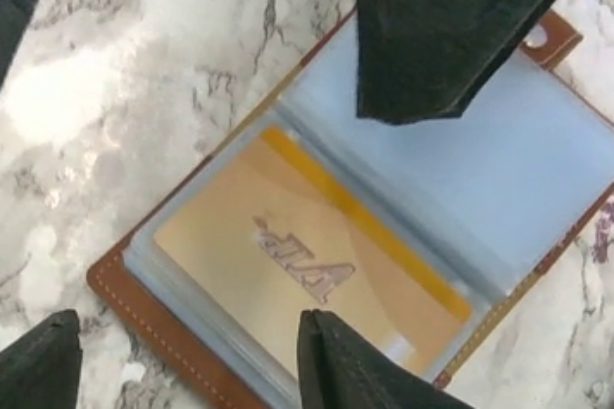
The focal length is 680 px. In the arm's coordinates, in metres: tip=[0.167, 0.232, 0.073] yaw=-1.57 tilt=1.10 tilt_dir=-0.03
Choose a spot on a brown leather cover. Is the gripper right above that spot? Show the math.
Brown leather cover: at (140, 313)
Spot straight below the gripper: (189, 347)
Gap right in the picture ≈ -0.014 m
Gap up in the picture ≈ 0.010 m
Picture right, in the arm's axes = (cos(yaw), sin(yaw)) = (cos(-1.57), sin(-1.57)) = (0.001, -1.000)
Picture up, in the arm's axes = (-sin(yaw), cos(yaw)) = (1.000, 0.001)
Move = gap right × picture right + gap up × picture up = -0.014 × (0.001, -1.000) + 0.010 × (1.000, 0.001) = (0.010, 0.014) m
Goal = tip + move = (0.167, 0.232) + (0.010, 0.014) = (0.177, 0.246) m
Length of the move = √(0.010² + 0.014²) = 0.017 m
Lined up (within 0.02 m)? 0.017 < 0.02, so yes
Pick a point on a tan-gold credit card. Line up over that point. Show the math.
Tan-gold credit card: at (278, 244)
Spot straight below the gripper: (189, 347)
Gap right in the picture ≈ 0.027 m
Gap up in the picture ≈ 0.030 m
Picture right, in the arm's axes = (cos(yaw), sin(yaw)) = (cos(-1.57), sin(-1.57)) = (0.001, -1.000)
Picture up, in the arm's axes = (-sin(yaw), cos(yaw)) = (1.000, 0.001)
Move = gap right × picture right + gap up × picture up = 0.027 × (0.001, -1.000) + 0.030 × (1.000, 0.001) = (0.030, -0.027) m
Goal = tip + move = (0.167, 0.232) + (0.030, -0.027) = (0.197, 0.205) m
Length of the move = √(0.030² + (-0.027)²) = 0.040 m
Lined up to begin with (within 0.02 m)? 0.040 ≥ 0.02, so no
